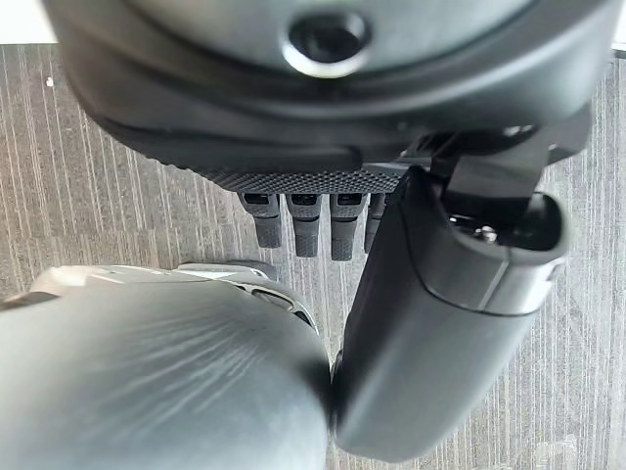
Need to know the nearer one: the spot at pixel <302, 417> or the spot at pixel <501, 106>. the spot at pixel <501, 106>
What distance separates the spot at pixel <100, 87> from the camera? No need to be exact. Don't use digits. two inches
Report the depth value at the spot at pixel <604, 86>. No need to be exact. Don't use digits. twenty-seven inches
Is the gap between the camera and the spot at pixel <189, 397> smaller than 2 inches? no
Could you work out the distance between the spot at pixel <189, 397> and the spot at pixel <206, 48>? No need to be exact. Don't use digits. three inches
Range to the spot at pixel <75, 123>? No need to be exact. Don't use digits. twenty-two inches
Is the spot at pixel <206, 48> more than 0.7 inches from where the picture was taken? yes
